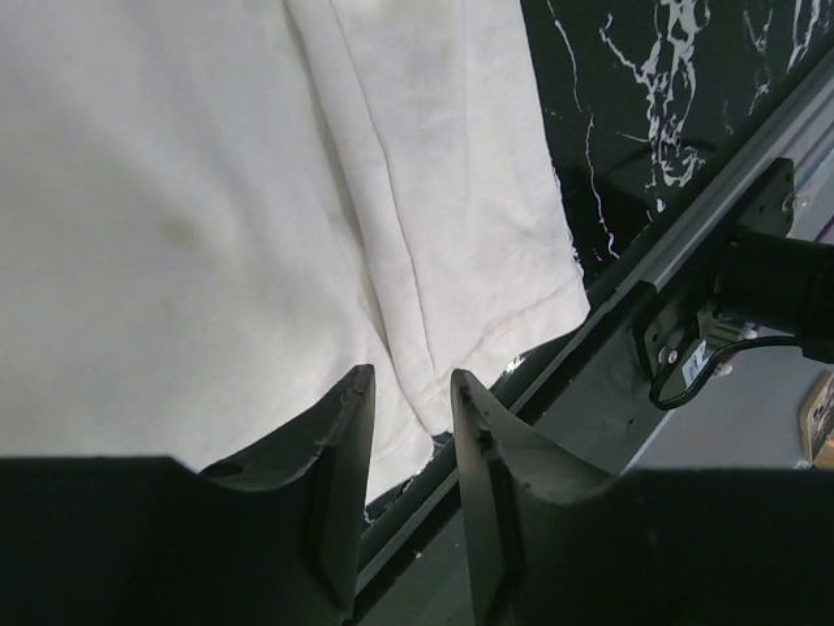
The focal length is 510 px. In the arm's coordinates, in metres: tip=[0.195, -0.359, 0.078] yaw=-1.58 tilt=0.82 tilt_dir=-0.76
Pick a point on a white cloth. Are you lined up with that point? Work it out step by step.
White cloth: at (258, 196)
Going straight down, the gripper lands at: (317, 326)
Gap right in the picture ≈ -0.021 m
Gap up in the picture ≈ 0.051 m
Picture right, in the arm's axes = (cos(yaw), sin(yaw)) = (cos(-1.58), sin(-1.58)) = (-0.009, -1.000)
Picture up, in the arm's axes = (-sin(yaw), cos(yaw)) = (1.000, -0.009)
Move = gap right × picture right + gap up × picture up = -0.021 × (-0.009, -1.000) + 0.051 × (1.000, -0.009) = (0.051, 0.021) m
Target = tip + move = (0.195, -0.359) + (0.051, 0.021) = (0.246, -0.338) m
Distance to move = √(0.051² + 0.021²) = 0.055 m
Lined up (within 0.02 m)? 0.055 ≥ 0.02, so no
